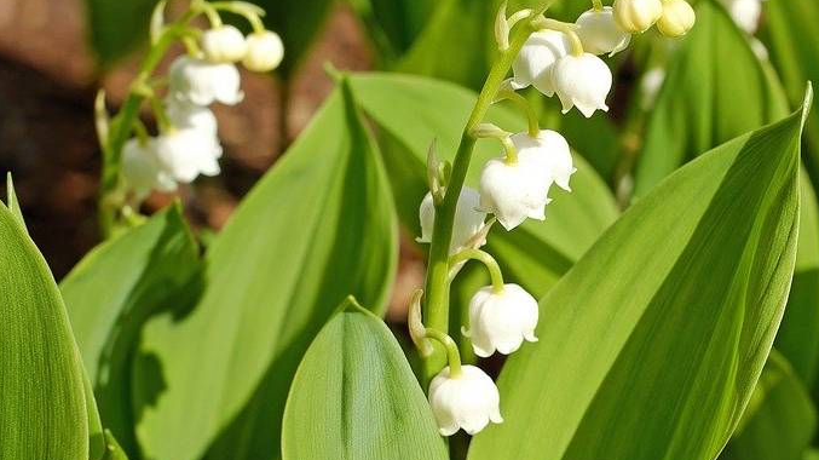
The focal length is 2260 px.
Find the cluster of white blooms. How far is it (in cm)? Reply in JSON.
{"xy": [194, 110], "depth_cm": 31.1}
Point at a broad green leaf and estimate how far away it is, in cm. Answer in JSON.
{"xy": [624, 395], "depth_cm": 27.7}
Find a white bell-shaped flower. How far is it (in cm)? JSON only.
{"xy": [514, 190], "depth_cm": 25.1}
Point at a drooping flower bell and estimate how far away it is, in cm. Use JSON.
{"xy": [463, 401], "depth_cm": 25.9}
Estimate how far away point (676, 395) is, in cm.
27.3
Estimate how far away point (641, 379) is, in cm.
27.6
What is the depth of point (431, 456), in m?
0.272
